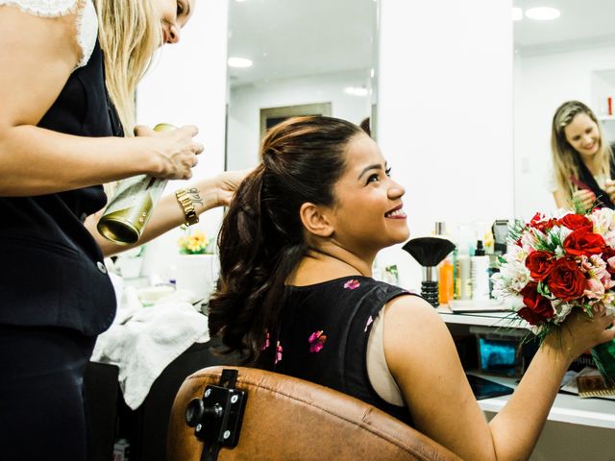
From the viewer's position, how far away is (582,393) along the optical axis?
177 centimetres

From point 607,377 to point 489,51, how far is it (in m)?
1.61

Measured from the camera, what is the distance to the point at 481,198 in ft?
8.07

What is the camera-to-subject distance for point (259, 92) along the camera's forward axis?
2.82 meters

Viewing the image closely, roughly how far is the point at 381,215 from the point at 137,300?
151 cm

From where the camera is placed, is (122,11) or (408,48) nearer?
(122,11)

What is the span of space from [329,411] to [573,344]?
24.9 inches

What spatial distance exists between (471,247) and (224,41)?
1.68 m

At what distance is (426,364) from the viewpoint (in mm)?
922

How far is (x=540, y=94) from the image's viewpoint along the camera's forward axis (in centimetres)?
232

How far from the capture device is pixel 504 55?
2.43m

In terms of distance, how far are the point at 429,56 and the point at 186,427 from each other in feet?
7.15

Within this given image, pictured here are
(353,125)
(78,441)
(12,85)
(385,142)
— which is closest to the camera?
(12,85)

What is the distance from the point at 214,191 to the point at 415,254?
84 cm

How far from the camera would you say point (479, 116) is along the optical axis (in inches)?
97.3

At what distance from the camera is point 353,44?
2645 mm

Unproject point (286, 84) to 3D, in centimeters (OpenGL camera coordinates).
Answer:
(-10, 72, -275)

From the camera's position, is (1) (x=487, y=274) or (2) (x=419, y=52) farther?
(2) (x=419, y=52)

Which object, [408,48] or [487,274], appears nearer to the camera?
[487,274]

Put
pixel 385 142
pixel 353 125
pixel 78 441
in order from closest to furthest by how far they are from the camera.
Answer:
1. pixel 78 441
2. pixel 353 125
3. pixel 385 142

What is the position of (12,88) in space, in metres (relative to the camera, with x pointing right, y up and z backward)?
(-0.41, 0.20, -0.78)

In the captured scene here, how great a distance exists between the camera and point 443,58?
253 centimetres

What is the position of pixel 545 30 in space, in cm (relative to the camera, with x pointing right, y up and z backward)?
(98, 83, -232)
